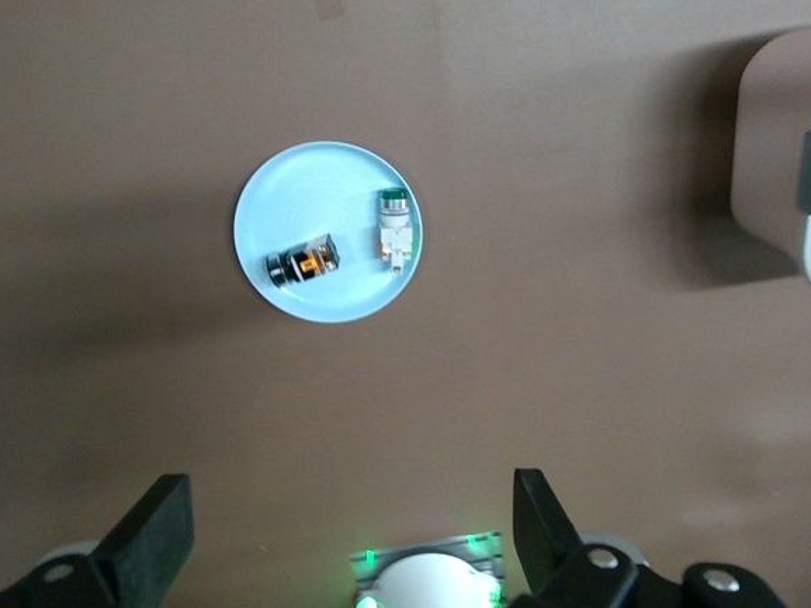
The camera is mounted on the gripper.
Measured at the fingertips, my distance to the blue plate seen at (316, 190) is 40.5 cm.
